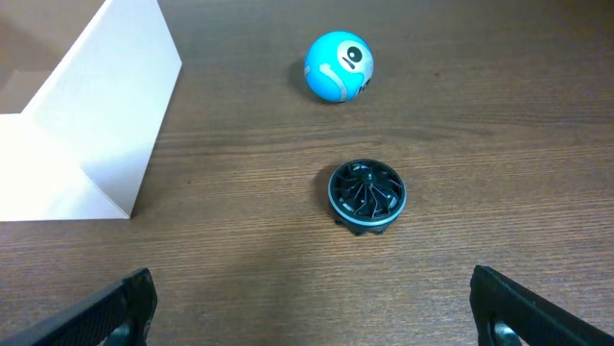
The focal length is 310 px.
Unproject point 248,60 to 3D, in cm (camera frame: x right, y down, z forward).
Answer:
(-6.0, -12.2, 33.9)

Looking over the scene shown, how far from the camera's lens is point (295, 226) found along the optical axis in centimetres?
22.1

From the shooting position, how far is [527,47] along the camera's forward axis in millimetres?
336

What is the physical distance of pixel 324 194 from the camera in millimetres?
235

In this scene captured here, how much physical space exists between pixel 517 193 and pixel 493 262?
63 millimetres

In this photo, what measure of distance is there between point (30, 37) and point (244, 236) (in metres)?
0.302

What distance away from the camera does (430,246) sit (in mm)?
209

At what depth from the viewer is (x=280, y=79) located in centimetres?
31.7

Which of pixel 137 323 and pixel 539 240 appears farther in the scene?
pixel 539 240

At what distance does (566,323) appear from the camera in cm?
6.2

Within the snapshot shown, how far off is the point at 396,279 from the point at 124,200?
19.4 centimetres

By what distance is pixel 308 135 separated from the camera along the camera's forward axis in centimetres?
27.1

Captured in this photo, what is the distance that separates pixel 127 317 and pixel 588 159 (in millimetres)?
323

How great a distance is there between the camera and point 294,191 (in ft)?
0.781

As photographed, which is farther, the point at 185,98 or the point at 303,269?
the point at 185,98

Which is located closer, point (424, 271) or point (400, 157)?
point (424, 271)

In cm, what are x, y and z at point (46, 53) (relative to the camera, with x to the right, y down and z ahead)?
(-26.7, -12.2, 31.9)

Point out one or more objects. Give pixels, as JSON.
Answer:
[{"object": "blue ring", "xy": [366, 196]}]
